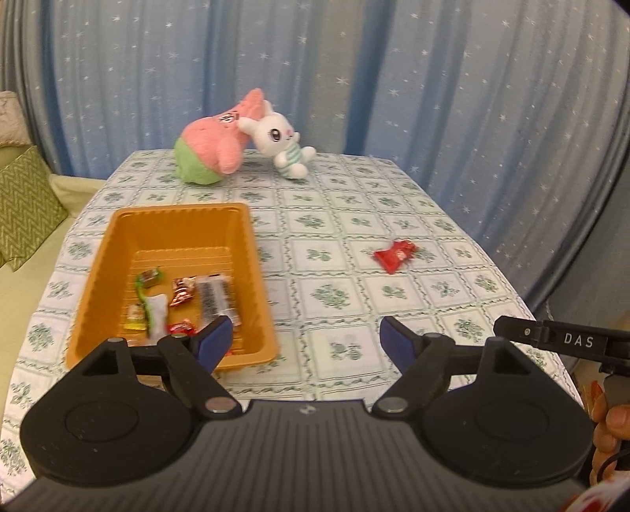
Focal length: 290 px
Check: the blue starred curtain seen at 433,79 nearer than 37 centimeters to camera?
no
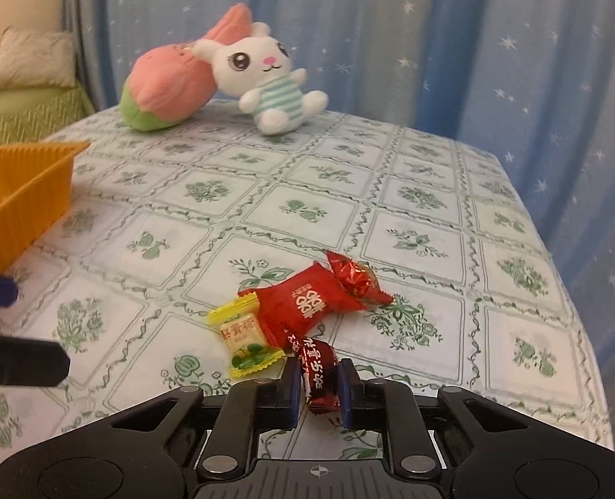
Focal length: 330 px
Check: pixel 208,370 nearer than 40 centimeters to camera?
yes
